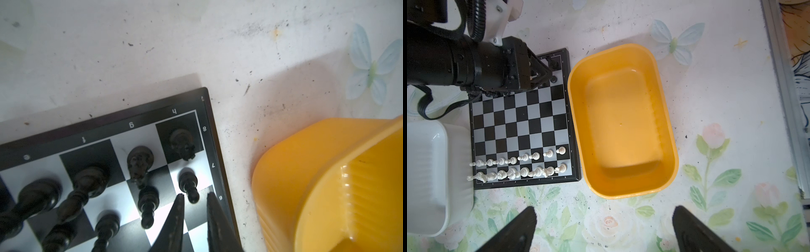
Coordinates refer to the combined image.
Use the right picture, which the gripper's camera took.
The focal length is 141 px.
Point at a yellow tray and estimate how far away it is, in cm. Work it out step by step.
Position in the image: (664, 130)
Edge pixels: (606, 50), (637, 195)
Span in the image = sqrt((637 - 606)^2 + (195 - 50)^2) = 148 px
Real span ≈ 24.5 cm
Depth = focal length * real span / span in the image = 141 * 24.5 / 148 = 23.3 cm
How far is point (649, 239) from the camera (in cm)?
29.5
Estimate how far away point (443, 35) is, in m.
0.14
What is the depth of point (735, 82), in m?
0.28
